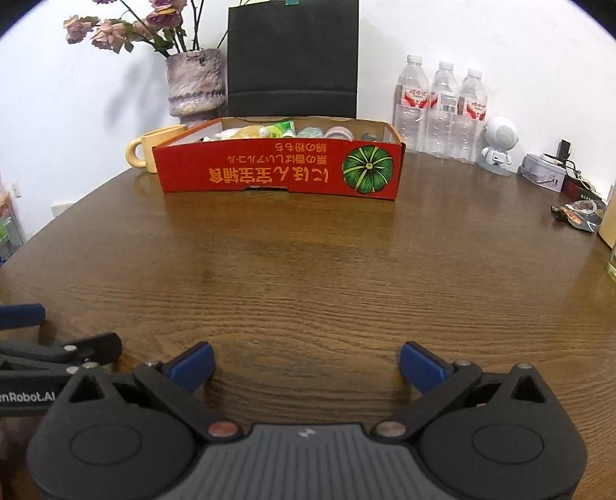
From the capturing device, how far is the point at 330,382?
0.142m

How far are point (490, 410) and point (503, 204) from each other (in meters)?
0.408

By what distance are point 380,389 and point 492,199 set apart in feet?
1.230

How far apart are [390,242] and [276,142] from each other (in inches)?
6.70

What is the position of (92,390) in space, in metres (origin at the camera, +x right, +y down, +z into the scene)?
(-0.069, 0.036, 0.067)

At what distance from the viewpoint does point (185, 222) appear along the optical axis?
0.926 feet

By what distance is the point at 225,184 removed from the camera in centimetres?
34.1

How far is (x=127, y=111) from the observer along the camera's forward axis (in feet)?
1.944

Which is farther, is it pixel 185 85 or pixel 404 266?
pixel 185 85

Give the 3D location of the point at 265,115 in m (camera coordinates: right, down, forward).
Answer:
(-0.083, -0.308, 0.479)

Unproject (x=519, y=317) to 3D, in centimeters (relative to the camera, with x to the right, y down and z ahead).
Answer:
(15.9, 3.0, 17.4)

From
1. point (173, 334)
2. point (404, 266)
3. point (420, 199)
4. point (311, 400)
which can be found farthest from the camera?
point (420, 199)

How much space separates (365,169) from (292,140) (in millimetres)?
87

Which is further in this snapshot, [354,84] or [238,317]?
[354,84]

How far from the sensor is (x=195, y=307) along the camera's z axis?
0.184 meters

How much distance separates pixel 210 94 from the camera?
1.561ft

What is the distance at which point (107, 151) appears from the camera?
0.676 meters

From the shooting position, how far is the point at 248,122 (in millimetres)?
484

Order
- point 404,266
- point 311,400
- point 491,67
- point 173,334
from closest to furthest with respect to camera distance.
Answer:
point 311,400 → point 173,334 → point 404,266 → point 491,67

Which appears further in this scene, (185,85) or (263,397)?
(185,85)

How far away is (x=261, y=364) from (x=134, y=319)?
3.97 inches

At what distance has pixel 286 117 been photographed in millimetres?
469

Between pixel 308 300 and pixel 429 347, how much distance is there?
3.31 inches
